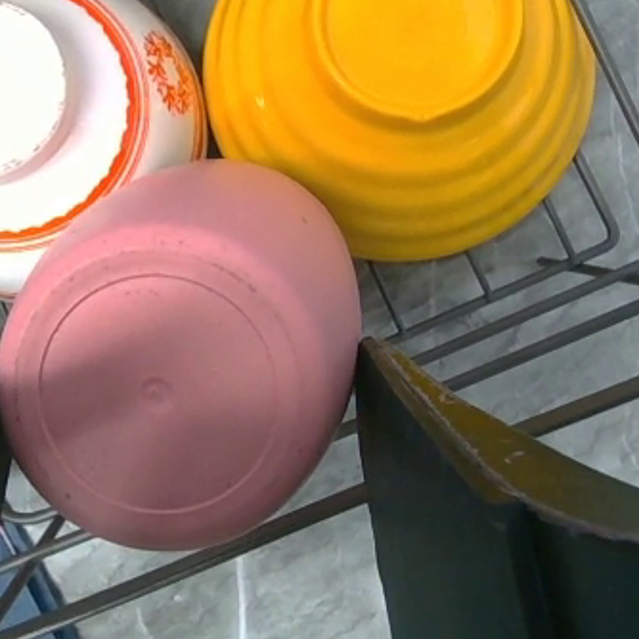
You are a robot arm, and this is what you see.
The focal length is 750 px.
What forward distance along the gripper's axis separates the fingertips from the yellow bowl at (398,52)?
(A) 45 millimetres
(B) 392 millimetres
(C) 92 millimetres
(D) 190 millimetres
(C) 92 millimetres
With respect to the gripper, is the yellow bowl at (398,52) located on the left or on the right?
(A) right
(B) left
(A) right
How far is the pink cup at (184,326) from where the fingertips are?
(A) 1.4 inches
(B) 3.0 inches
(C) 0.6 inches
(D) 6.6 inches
(A) 1.4 inches
